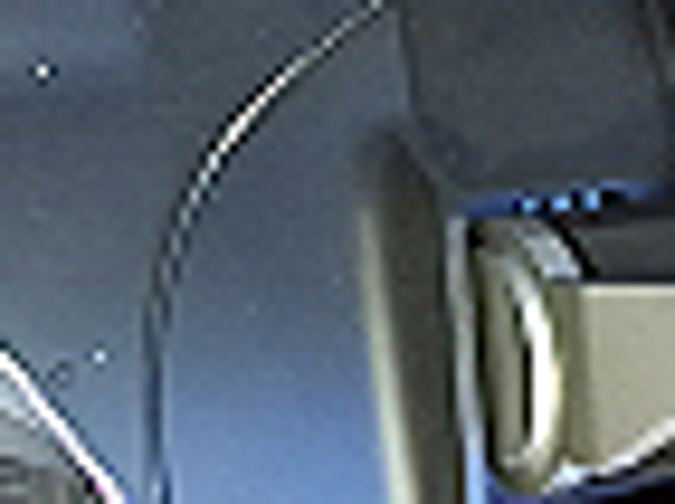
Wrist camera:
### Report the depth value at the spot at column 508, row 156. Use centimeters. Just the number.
48.2

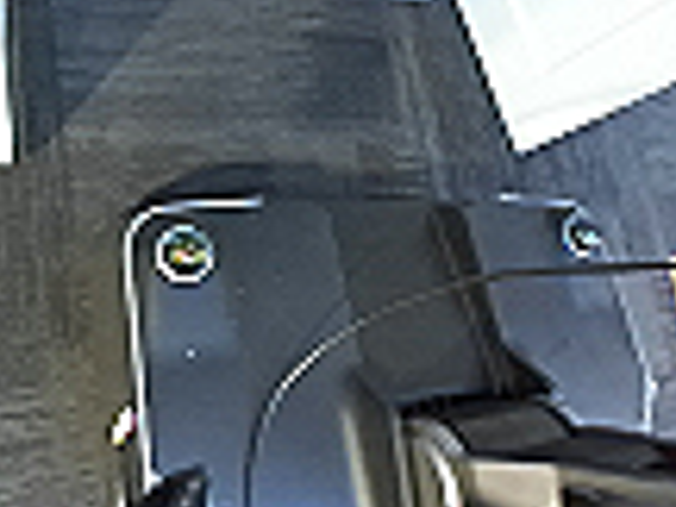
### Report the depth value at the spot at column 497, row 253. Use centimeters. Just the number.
72.5

